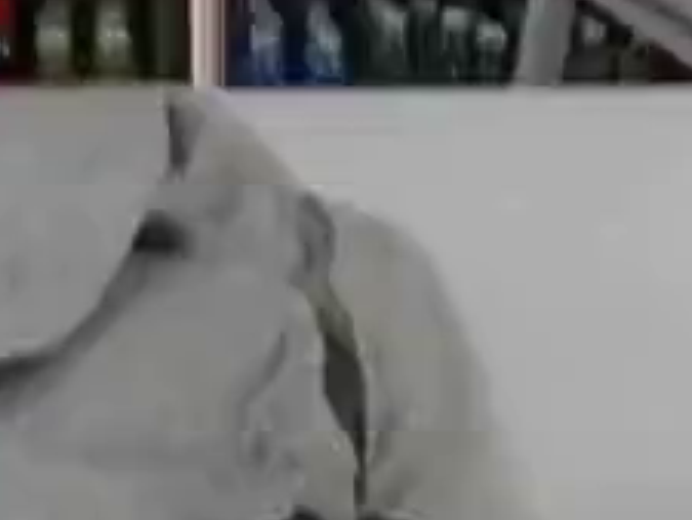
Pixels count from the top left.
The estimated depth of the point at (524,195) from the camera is 43.2 centimetres.
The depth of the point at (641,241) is 40.5 centimetres.
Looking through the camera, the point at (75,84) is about 123.2 centimetres away.
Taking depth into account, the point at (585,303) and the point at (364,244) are 8.2 centimetres apart.
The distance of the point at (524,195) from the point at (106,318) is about 19.6 centimetres.
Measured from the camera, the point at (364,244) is 34.7 centimetres away.
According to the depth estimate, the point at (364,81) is 130.7 centimetres from the camera.
